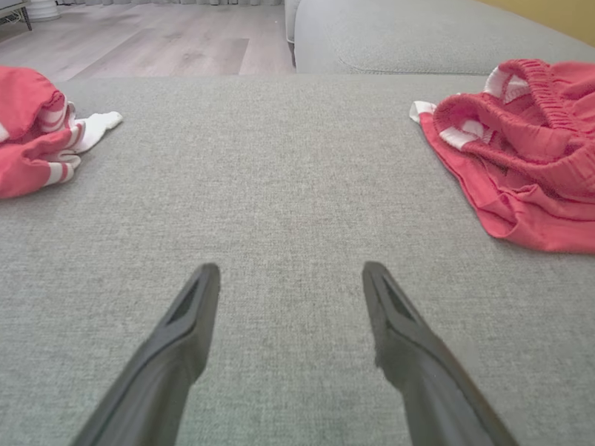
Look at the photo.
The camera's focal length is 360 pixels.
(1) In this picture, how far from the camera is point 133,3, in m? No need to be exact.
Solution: 3.22 m
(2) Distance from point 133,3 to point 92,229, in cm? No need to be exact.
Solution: 383 cm
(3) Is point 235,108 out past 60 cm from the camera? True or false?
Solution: false
